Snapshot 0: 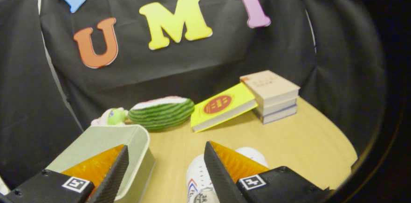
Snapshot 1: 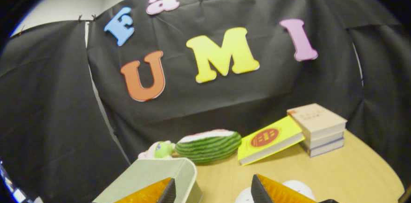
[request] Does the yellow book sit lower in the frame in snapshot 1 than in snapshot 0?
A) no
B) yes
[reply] B
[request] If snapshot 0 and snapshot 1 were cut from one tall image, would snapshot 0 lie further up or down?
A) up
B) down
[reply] B
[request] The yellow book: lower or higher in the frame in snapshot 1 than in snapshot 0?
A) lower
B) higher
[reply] A
